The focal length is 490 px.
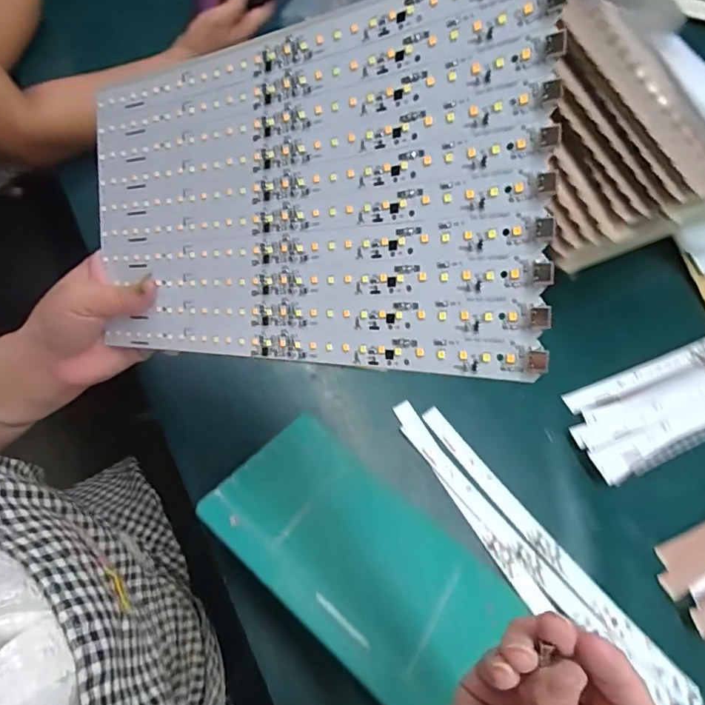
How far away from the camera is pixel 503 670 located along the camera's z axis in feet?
0.667

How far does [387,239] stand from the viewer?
0.235 metres

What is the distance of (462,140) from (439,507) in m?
0.326

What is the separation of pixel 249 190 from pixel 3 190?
0.667m

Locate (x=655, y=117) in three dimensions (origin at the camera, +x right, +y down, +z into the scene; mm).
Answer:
(409, -321, 706)

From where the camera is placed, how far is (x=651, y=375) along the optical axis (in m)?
0.513

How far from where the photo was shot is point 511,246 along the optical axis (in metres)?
0.207

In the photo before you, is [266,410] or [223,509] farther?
[266,410]

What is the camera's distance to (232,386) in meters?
0.453

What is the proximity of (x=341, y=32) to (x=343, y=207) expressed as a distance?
0.085 meters

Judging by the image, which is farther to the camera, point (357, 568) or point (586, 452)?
point (586, 452)

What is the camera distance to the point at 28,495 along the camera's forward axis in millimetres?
296

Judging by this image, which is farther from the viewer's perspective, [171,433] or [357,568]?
[171,433]

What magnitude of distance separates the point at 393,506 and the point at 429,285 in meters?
0.272

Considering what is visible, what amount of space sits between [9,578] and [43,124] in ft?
1.440

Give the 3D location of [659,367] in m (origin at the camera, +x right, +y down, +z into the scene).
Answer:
(0.301, 0.014, 0.516)

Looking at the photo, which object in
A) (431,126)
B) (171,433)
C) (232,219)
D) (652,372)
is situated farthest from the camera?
(652,372)

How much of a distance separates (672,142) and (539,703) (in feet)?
2.403

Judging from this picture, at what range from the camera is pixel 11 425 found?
1.138 feet

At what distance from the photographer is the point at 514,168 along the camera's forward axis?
0.671 feet

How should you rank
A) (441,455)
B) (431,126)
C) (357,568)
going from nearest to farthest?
(431,126) → (357,568) → (441,455)

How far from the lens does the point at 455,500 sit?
450 millimetres

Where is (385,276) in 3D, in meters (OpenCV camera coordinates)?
(0.015, -0.036, 0.237)
